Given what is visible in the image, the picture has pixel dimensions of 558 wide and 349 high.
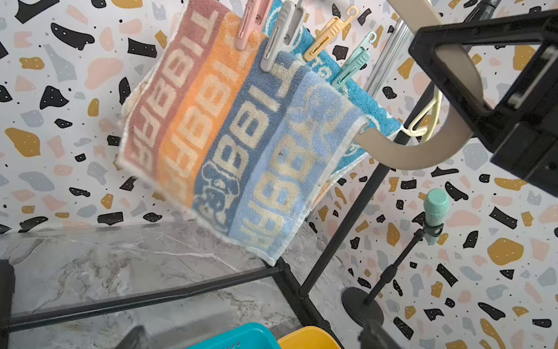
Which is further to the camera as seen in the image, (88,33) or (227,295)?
(227,295)

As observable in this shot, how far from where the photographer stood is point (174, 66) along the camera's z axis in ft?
0.96

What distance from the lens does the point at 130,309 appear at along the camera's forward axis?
20.26 inches

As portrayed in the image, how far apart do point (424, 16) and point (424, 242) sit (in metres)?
0.73

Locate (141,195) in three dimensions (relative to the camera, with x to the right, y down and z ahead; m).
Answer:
(-0.325, 0.047, 0.662)

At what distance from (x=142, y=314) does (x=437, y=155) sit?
54.5 centimetres

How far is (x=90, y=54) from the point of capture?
0.45 m

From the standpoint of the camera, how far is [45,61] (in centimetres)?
41.9

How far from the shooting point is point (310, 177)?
27.6cm

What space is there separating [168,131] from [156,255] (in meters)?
0.43

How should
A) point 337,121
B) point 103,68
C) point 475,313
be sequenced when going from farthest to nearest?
point 475,313
point 103,68
point 337,121

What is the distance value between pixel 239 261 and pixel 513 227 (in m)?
0.61

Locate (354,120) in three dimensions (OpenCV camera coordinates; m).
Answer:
(0.060, -0.041, 0.244)

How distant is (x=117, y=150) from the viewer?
56.9cm

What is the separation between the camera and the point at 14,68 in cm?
40.0

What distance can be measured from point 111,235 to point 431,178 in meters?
0.79

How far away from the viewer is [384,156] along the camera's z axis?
229 millimetres

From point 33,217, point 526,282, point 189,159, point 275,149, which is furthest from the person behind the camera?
point 526,282

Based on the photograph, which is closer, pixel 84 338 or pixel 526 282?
pixel 84 338

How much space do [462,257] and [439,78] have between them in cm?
70.0

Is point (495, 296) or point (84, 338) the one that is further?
point (495, 296)

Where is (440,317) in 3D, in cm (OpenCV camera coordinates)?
(39.8, 33.4, 77.1)

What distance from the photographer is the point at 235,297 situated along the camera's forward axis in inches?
25.34
